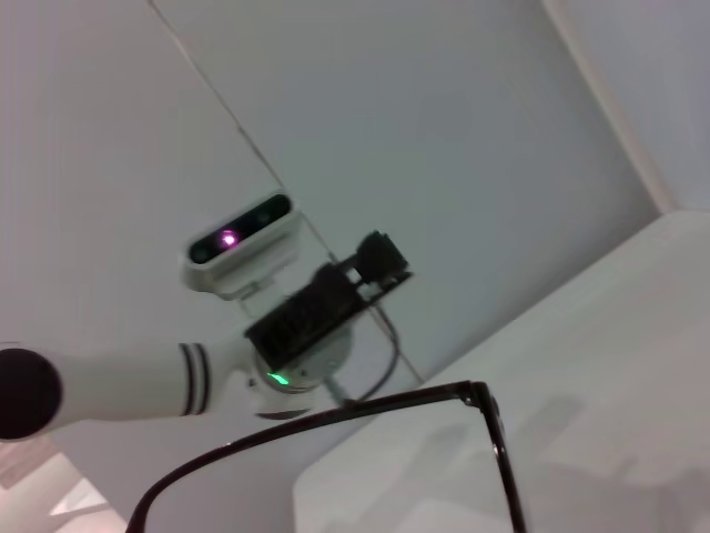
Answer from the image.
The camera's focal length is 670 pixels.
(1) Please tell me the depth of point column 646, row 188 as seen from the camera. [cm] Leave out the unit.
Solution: 85.6
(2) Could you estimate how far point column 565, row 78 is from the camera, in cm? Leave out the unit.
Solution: 79.3
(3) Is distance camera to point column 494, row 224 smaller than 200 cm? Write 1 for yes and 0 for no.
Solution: 1
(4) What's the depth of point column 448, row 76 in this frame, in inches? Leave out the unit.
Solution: 30.0
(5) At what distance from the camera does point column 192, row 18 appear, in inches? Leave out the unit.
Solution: 27.1
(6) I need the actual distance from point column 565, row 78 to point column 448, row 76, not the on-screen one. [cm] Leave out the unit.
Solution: 14.3
